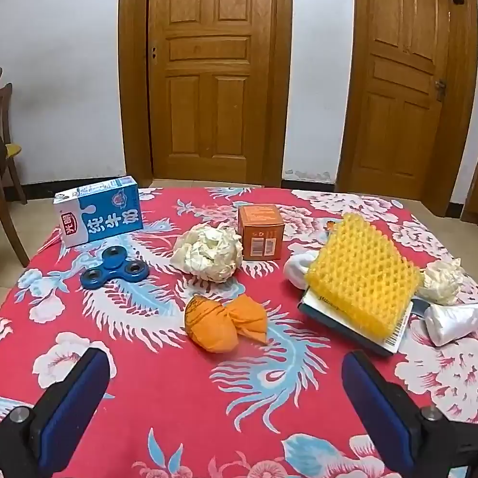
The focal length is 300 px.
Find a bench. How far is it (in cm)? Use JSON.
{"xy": [183, 432], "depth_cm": 16.9}
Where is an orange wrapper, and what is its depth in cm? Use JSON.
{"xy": [224, 323], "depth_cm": 21.8}
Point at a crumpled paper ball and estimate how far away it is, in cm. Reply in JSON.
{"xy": [207, 253], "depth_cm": 26.8}
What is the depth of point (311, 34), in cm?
121.7
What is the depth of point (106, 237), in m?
0.359
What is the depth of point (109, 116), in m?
1.547
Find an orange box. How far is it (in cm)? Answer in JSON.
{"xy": [261, 237], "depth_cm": 30.4}
